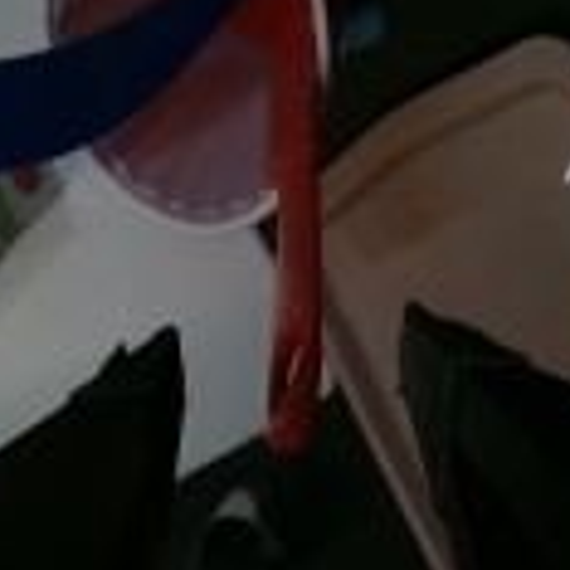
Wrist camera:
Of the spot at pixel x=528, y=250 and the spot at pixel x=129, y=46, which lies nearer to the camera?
the spot at pixel x=129, y=46

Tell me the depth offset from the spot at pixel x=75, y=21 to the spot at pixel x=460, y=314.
approximately 99mm

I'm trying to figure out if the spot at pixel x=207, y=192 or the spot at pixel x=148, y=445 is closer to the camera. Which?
the spot at pixel x=148, y=445

